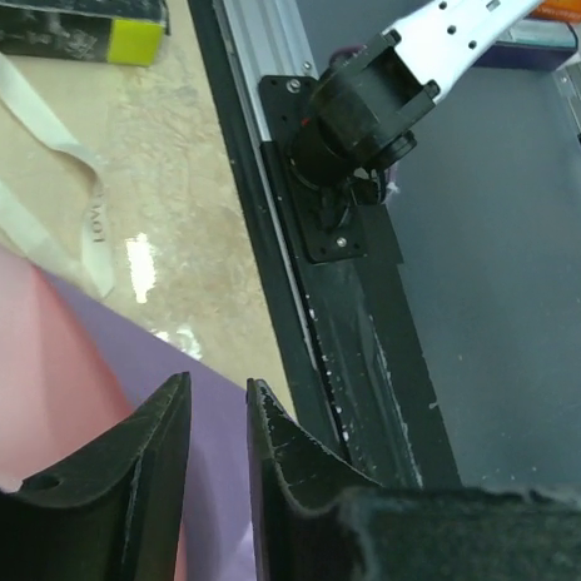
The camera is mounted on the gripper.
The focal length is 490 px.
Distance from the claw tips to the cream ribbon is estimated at 35.8 cm.
